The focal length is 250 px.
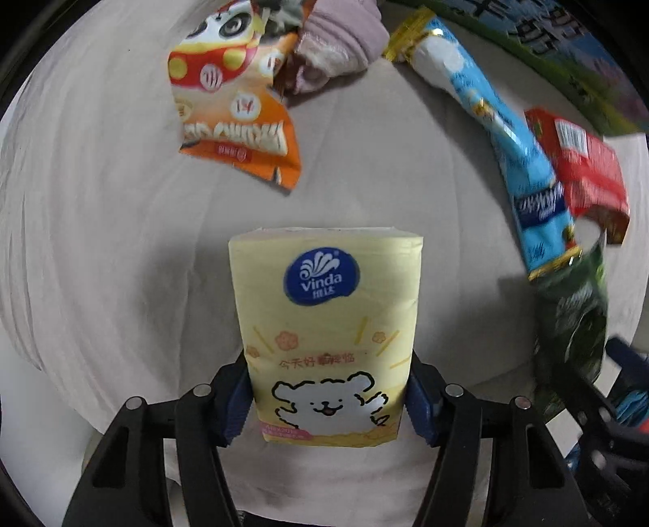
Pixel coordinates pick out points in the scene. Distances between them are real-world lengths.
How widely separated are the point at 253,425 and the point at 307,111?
0.593ft

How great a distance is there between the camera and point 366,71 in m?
0.110

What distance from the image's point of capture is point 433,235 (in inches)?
4.63

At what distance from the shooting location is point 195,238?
0.119m

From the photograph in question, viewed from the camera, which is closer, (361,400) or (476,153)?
(361,400)

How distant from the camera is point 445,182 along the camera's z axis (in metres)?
0.115

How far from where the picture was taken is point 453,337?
12.1 cm

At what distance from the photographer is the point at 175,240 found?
12.0 cm

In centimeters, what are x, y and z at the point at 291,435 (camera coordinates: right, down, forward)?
(-1.6, 7.0, 9.2)

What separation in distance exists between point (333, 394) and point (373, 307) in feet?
0.124

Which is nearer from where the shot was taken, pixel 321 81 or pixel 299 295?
pixel 299 295

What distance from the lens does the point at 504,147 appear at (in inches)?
3.83

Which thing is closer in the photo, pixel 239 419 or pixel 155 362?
pixel 239 419

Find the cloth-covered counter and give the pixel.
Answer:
(102,242)

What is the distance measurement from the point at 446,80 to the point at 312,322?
0.455 feet

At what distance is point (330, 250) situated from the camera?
0.246 ft

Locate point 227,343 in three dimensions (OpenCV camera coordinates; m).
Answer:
(-0.054, 0.037, 0.125)
